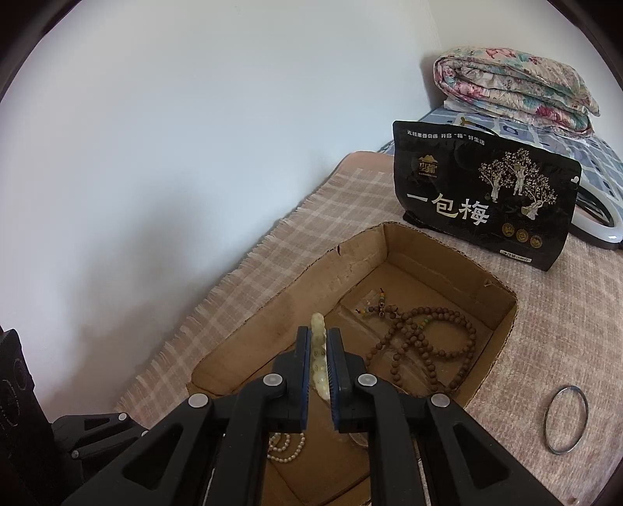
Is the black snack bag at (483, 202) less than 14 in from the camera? yes
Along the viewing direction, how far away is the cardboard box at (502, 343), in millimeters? about 123 mm
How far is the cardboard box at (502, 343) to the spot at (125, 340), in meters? about 0.448 m
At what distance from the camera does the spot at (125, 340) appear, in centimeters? about 27.1 cm
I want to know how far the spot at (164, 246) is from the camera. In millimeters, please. about 289 mm
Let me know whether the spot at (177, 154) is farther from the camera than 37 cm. no
